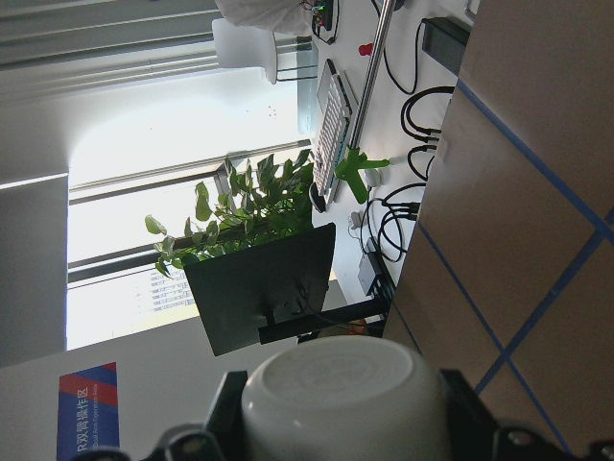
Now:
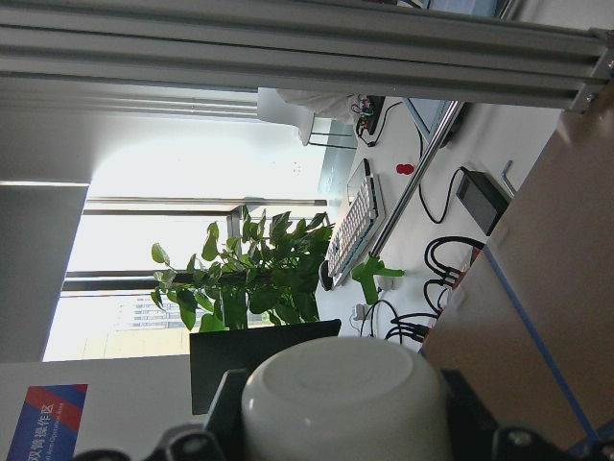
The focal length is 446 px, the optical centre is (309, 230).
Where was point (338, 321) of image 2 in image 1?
[332, 225]
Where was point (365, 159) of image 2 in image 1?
[328, 60]
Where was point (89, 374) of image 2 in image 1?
[114, 352]
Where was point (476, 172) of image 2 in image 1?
[438, 18]
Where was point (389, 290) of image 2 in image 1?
[379, 186]
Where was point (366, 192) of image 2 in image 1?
[335, 92]
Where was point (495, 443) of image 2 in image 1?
on the gripper
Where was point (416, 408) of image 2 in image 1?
on the gripper
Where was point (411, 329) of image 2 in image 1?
[405, 210]
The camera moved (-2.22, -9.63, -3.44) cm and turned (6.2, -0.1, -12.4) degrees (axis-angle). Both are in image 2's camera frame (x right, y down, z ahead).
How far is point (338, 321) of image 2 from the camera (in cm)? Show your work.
Match in image 1: (332, 225)
Lens distortion: small
Without the rotation = (332, 225) rotated by (-6.2, 0.1, 12.4) degrees = (328, 278)
Disparity in y = 278 - 321 = -43 px
Pixels from centre = 278 - 230 = 48 px
Depth = (focal length · move down - pixels from centre · move ahead) / disparity = (446 · (-9.63) - 48 · (-3.44)) / (-43) = (-4294.98 - (-165.12)) / (-43) = -4129.86 / (-43) = 96.0 cm
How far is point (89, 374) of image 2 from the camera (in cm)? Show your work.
Match in image 1: (114, 352)
Lens distortion: small
Without the rotation = (114, 352) rotated by (-6.2, 0.1, 12.4) degrees = (81, 358)
Disparity in y = 358 - 374 = -16 px
Pixels from centre = 358 - 230 = 128 px
Depth = (focal length · move down - pixels from centre · move ahead) / disparity = (446 · (-9.63) - 128 · (-3.44)) / (-16) = (-4294.98 - (-440.32)) / (-16) = -3854.66 / (-16) = 240.9 cm
